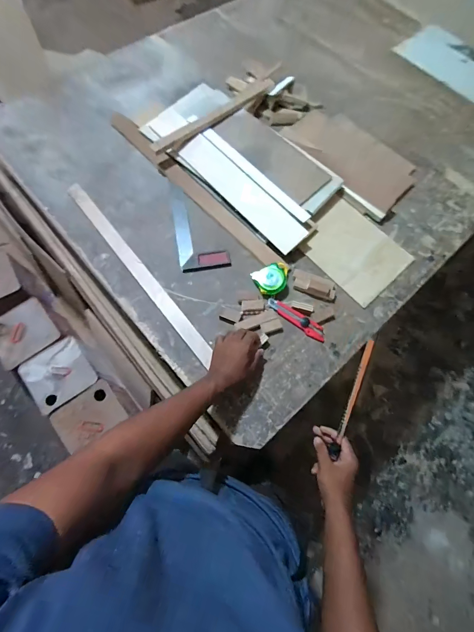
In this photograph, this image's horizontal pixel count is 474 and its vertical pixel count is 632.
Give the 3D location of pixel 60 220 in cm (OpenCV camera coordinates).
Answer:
(-46.2, -25.0, 78.1)

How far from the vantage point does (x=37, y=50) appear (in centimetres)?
116.8

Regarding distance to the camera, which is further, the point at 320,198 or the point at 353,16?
the point at 353,16

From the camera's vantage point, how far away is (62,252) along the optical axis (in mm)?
903

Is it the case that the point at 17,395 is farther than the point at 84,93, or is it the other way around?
the point at 17,395

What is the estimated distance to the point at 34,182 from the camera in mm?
790

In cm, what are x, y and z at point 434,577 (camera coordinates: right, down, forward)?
(85.4, 113.2, 129.0)

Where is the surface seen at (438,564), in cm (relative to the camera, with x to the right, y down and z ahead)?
(88.7, 109.6, 131.4)

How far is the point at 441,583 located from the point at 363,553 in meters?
0.33

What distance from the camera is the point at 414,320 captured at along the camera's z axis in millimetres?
1651

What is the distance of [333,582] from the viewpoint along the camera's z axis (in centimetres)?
42.7

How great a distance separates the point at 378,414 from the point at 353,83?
140.2cm

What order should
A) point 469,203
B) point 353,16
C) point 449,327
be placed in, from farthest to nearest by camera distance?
point 449,327
point 353,16
point 469,203

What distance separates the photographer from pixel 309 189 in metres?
0.84

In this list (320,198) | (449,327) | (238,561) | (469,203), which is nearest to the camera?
(238,561)

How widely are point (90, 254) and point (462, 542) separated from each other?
1925 millimetres

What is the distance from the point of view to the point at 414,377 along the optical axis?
1573 mm

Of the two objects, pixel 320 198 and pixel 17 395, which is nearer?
pixel 320 198

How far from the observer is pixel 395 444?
4.748ft

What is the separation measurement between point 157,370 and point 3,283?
47.58 inches

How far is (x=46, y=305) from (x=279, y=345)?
4.864ft

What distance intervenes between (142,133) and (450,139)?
983mm

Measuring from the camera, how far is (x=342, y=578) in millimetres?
422
